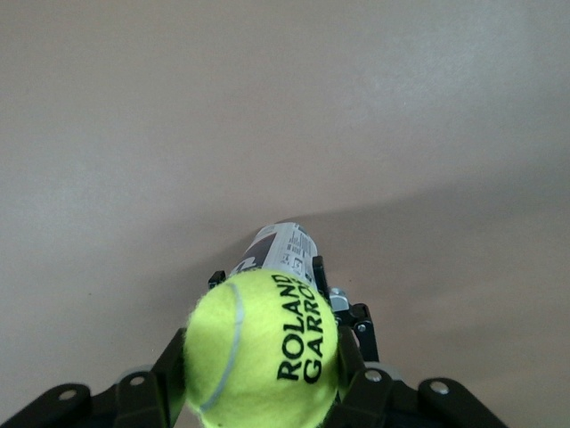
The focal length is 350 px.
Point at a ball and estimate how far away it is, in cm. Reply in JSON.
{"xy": [264, 355], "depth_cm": 11.7}
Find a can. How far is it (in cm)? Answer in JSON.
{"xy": [273, 249], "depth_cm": 24.0}
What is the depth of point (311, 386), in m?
0.12
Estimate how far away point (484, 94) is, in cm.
36.7
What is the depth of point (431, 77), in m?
0.37
